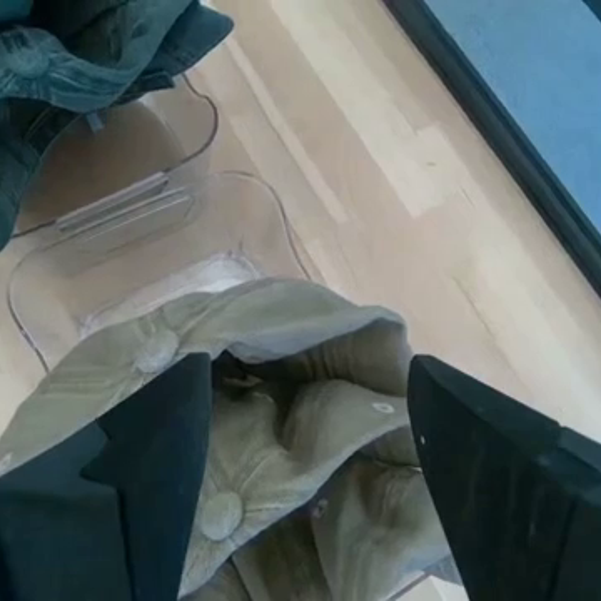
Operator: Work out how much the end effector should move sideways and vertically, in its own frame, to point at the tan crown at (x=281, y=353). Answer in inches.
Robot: left 0.2, down 1.6
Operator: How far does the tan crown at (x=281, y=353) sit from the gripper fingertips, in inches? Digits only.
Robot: 4.2
